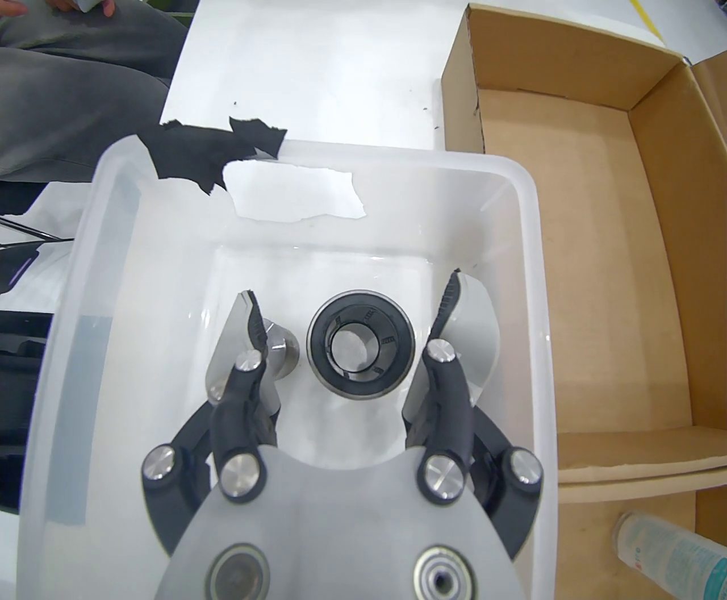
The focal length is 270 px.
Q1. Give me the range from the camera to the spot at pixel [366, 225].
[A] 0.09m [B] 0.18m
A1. B

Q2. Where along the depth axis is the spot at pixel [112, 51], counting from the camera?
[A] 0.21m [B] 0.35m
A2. B

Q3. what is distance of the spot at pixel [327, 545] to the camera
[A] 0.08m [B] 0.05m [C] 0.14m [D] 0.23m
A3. B

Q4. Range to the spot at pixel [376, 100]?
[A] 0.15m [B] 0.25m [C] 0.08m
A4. B

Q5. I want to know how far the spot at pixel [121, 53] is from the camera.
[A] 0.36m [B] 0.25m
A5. A

